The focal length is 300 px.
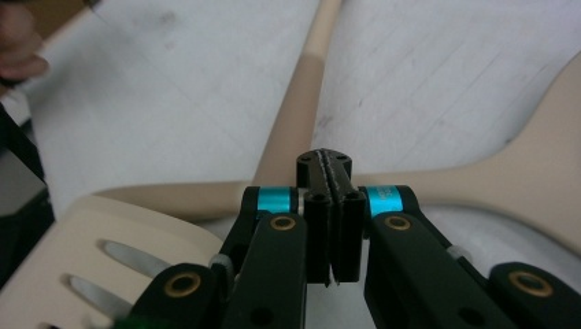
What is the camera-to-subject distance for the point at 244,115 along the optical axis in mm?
186

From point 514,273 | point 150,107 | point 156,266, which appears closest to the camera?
point 514,273

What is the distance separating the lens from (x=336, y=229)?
7.9cm

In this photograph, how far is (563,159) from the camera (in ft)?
0.36

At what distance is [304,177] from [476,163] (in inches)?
2.79

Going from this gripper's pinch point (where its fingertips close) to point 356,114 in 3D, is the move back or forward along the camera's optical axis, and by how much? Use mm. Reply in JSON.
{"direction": "forward", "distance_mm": 43}

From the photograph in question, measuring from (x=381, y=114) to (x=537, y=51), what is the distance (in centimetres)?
7.4

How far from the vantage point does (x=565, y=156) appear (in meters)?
0.11

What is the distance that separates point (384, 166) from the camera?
13.5 cm

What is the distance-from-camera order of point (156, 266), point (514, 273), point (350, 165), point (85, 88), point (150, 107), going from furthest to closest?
1. point (85, 88)
2. point (150, 107)
3. point (156, 266)
4. point (350, 165)
5. point (514, 273)

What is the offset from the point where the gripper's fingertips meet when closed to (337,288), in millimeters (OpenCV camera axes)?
(10, 43, 6)

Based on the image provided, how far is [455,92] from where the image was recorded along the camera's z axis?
14.0cm

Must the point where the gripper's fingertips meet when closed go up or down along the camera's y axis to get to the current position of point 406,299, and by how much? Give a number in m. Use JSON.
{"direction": "down", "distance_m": 0.018}

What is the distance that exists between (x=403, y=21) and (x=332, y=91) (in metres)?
0.06

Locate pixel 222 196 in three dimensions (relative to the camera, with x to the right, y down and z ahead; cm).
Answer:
(-3.2, 1.6, 14.2)

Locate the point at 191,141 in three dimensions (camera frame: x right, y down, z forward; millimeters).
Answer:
(-64, -14, 192)

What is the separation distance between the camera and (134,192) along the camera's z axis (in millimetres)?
165

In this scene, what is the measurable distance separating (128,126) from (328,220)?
0.678 ft

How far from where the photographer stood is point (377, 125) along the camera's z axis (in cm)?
14.7

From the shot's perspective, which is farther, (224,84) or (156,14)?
(156,14)

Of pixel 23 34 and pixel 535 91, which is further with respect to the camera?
pixel 23 34

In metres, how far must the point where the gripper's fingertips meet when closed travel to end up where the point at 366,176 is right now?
0.03

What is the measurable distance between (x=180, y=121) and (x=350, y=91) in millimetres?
118

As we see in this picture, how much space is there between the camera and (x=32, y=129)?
0.29 m

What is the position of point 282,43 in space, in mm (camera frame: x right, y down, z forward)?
(-5, -85, 209)

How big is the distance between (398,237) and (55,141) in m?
0.30

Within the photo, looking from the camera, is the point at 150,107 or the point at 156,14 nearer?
the point at 150,107
